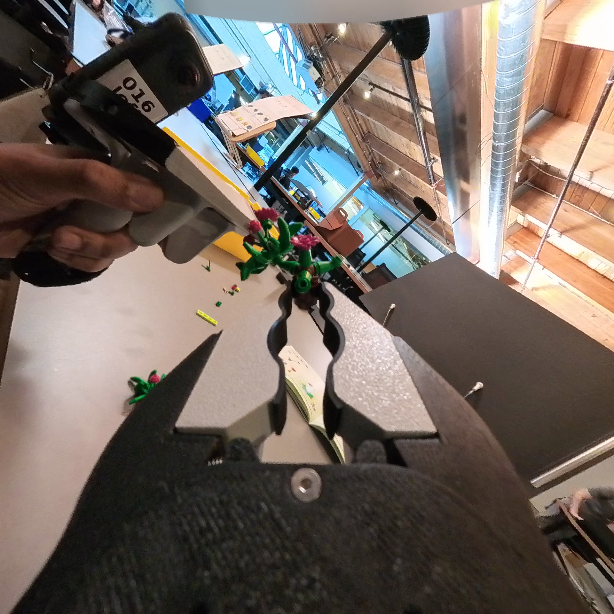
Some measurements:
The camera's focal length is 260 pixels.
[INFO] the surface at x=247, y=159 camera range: 4.09 m
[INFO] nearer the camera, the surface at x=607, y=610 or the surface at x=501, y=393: The surface at x=501, y=393
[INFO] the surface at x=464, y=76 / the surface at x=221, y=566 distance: 3.64 m
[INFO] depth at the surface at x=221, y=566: 0.04 m
